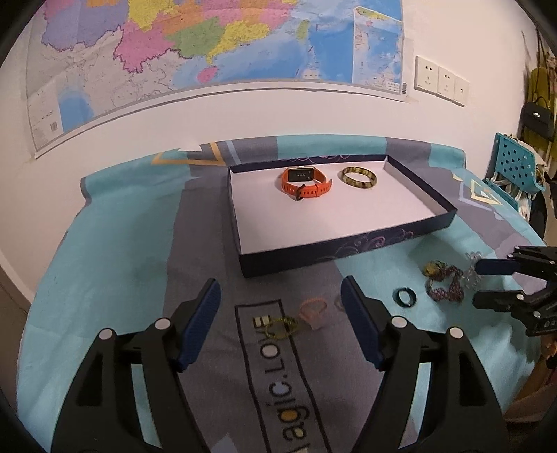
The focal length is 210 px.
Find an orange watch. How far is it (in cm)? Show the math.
Pixel: (292, 173)
Endpoints: (281, 184), (331, 182)
Size in pixels = √((331 − 281)² + (184 − 182)²) = 50 px
Physical size ≈ 7.1 cm
Distance from the camera = focal length × physical size ÷ size in pixels = 210 × 7.1 ÷ 50 = 29.8 cm
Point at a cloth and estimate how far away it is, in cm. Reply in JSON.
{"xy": [151, 231], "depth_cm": 23.9}
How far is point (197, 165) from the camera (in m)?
0.37
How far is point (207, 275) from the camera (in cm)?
19.2
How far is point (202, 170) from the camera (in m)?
0.38
